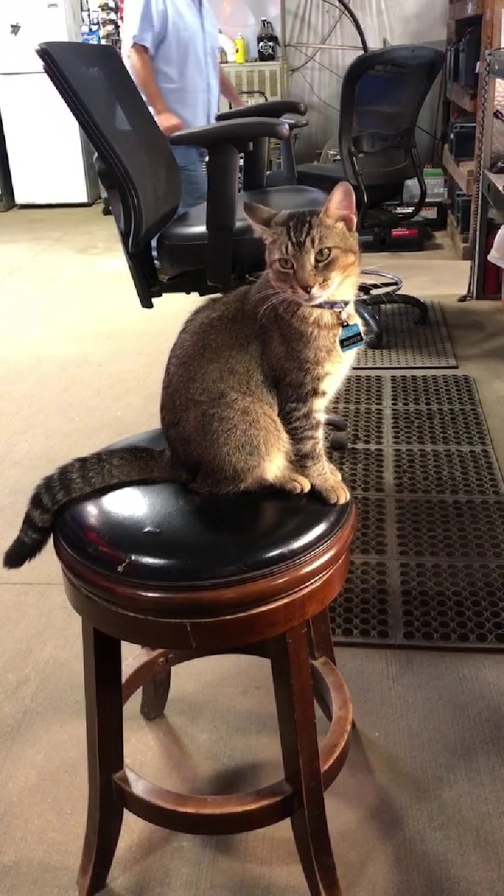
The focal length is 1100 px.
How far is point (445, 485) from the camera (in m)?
2.661
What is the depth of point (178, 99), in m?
3.436
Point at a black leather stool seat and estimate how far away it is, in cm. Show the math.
Position in the image: (194, 531)
Edges: (54, 531), (337, 531)
Size in the image = 337 − 54 = 283 px
Real size ≈ 43.2 cm
Depth = focal length × real size / size in the image = 1100 × 43.2 / 283 = 167.9 cm
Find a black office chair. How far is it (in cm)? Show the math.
Position in the image: (155, 176)
Edges: (53, 45), (257, 271)
Size in the image = √((257 − 53)² + (271 − 45)²) = 304 px
Real size ≈ 72.1 cm
Depth = focal length × real size / size in the image = 1100 × 72.1 / 304 = 260.9 cm
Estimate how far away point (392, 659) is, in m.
2.209
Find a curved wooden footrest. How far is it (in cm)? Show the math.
Position in the image: (239, 803)
Edges: (121, 801), (351, 728)
Size in the image = √((351 − 121)² + (801 − 728)²) = 241 px
Real size ≈ 39.3 cm
Depth = focal length × real size / size in the image = 1100 × 39.3 / 241 = 179.4 cm
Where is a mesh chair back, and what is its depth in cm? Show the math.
Position in the image: (117, 136)
Edges: (73, 43), (162, 227)
Size in the image = √((162 − 73)² + (227 − 43)²) = 204 px
Real size ≈ 47.6 cm
Depth = focal length × real size / size in the image = 1100 × 47.6 / 204 = 256.7 cm
